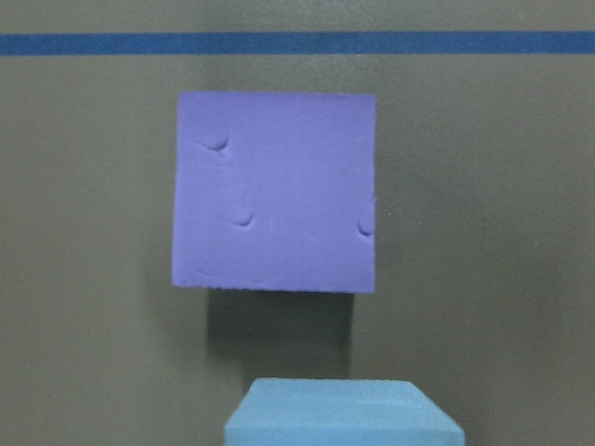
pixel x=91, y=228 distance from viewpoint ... 193mm
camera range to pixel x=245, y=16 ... 194mm
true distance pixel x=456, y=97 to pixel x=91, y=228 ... 172mm
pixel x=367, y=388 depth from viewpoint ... 141mm
